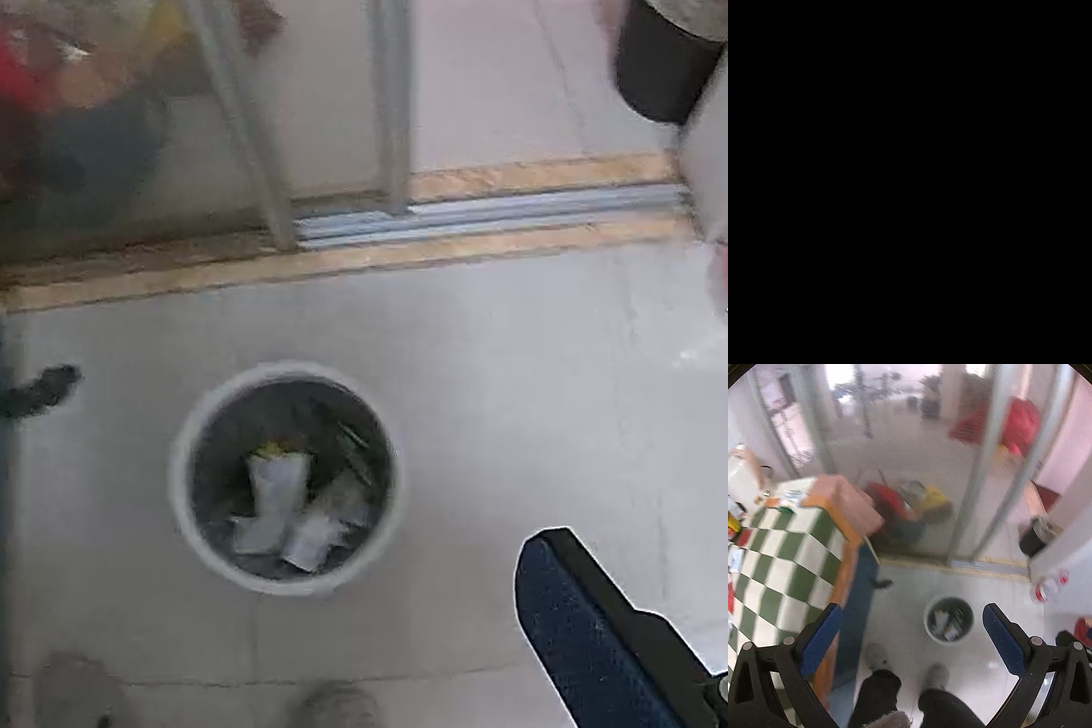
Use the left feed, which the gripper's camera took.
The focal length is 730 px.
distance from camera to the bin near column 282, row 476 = 902 millimeters
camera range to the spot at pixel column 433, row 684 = 976 millimeters
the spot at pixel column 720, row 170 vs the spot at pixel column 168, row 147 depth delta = 161 millimeters
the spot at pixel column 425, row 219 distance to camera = 1170 millimeters
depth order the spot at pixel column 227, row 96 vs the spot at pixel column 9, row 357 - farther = the spot at pixel column 9, row 357
